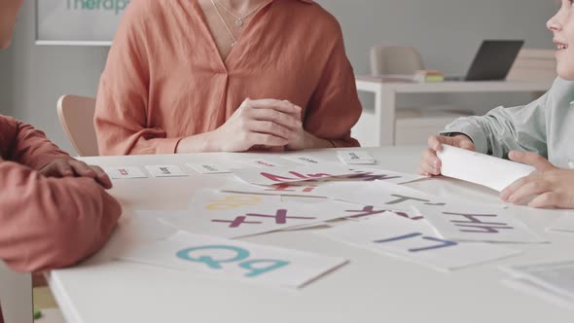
Q: Straight-line distance, the office desk at [390, 90] to the laptop at [492, 60]?
Options: 0.4 feet | 0.2 feet | 0.8 feet | 1.7 feet
A: 1.7 feet
Q: Tell me the distance from the viewpoint to the laptop at [492, 60].
Options: 9.8 feet | 15.1 feet
A: 15.1 feet
Q: pixel [229, 18] vs the office desk at [390, 90], which is further away
Options: the office desk at [390, 90] | pixel [229, 18]
A: the office desk at [390, 90]
Q: Need depth of pixel [270, 137] from the camera.
Options: 8.3 feet | 20.5 feet | 13.1 feet
A: 8.3 feet
Q: please estimate depth for pixel [187, 268]
Options: 11.7 feet | 3.2 feet | 6.2 feet
A: 6.2 feet
Q: What is the true 3D distance from pixel [20, 149] to pixel [270, 137]?
Options: 1.9 feet | 0.5 feet | 1.0 feet
A: 1.9 feet
Q: What's the spatial distance between pixel [229, 18] and pixel [187, 268]?
Options: 1.8 feet | 12.9 feet | 3.4 feet | 6.6 feet
A: 3.4 feet
